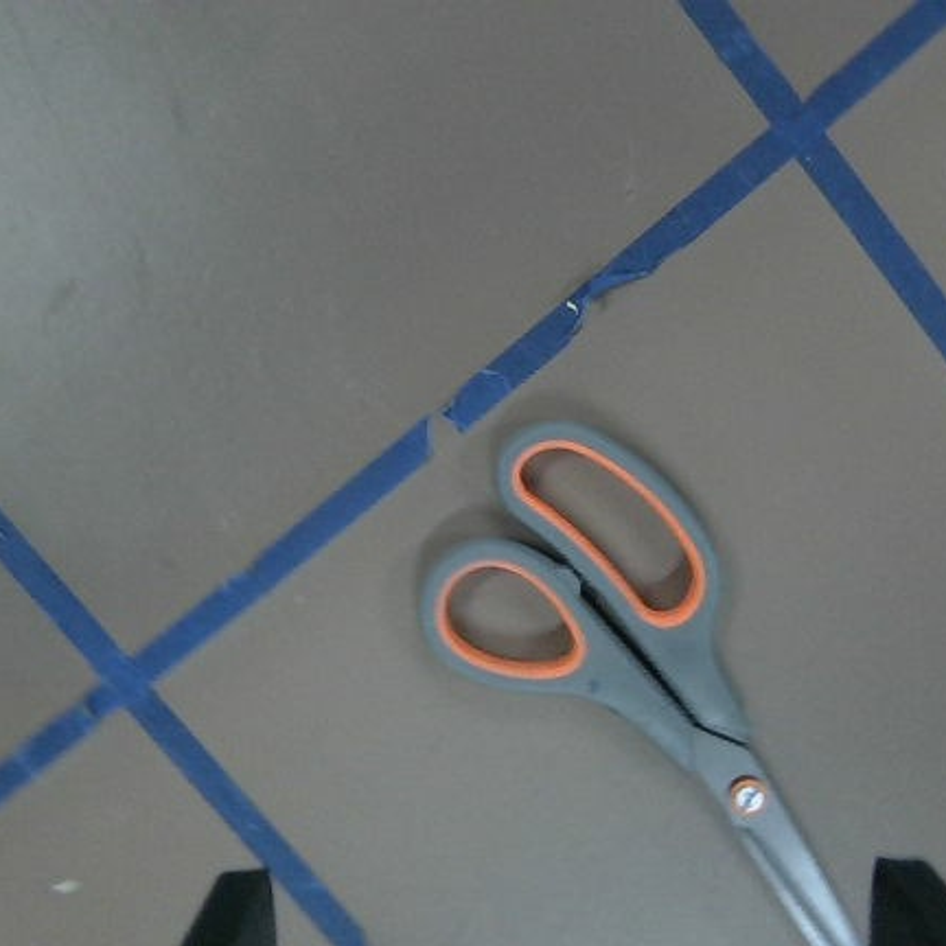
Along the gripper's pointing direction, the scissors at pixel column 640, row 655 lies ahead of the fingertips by 5 inches.
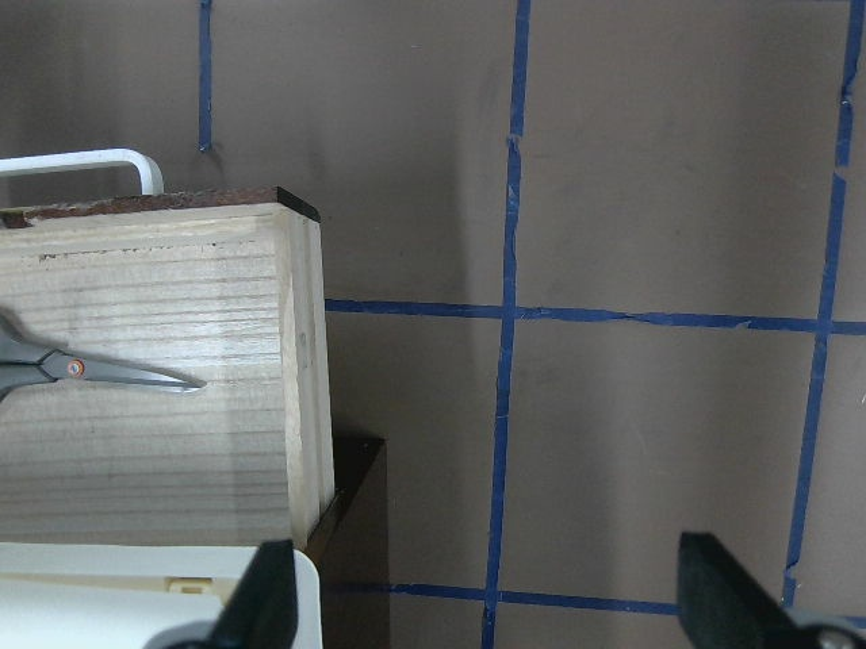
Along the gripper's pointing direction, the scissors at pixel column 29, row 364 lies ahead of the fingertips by 10 inches.
